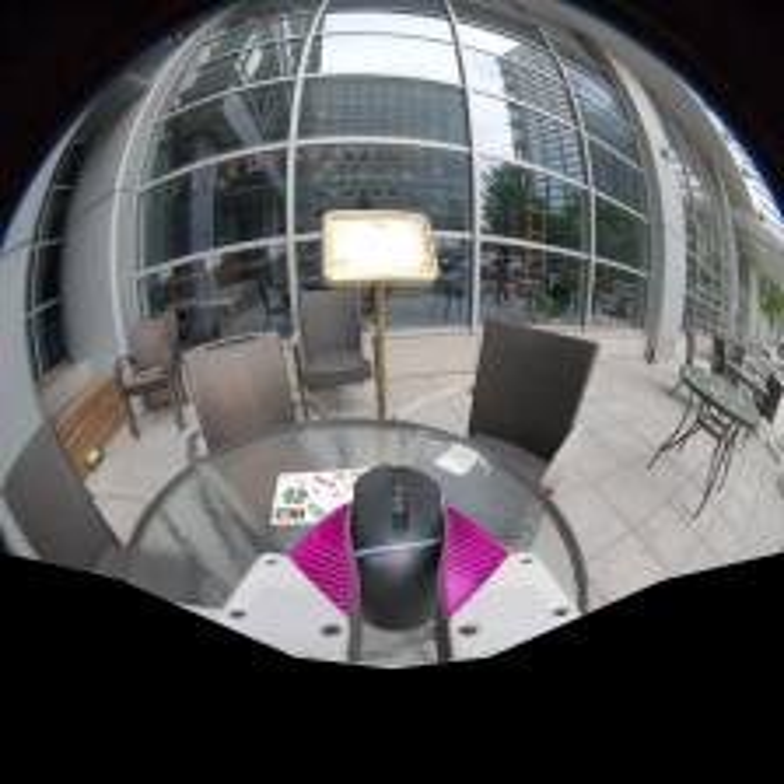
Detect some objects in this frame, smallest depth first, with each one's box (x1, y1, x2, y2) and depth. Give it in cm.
round metal patio table: [130, 420, 588, 662]; 50.0 cm
gold sign stand: [322, 210, 441, 420]; 109.0 cm
brown wicker chair: [396, 318, 598, 494]; 119.5 cm
brown wicker chair: [186, 332, 322, 462]; 133.1 cm
brown wicker chair: [116, 312, 186, 438]; 232.3 cm
brown wicker chair: [294, 290, 371, 388]; 257.6 cm

